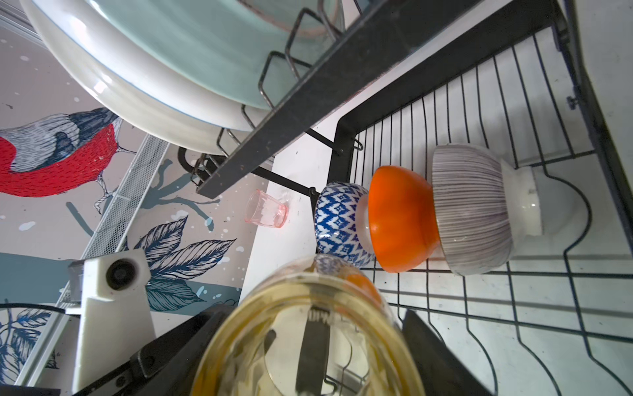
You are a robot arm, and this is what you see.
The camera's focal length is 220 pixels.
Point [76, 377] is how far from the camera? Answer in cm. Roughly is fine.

14 cm

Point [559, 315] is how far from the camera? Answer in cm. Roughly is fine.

17 cm

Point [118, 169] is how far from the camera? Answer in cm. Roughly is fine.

59 cm

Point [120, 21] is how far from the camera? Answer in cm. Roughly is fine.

8 cm

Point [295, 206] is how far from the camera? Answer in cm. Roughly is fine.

58 cm

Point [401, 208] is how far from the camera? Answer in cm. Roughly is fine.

20 cm

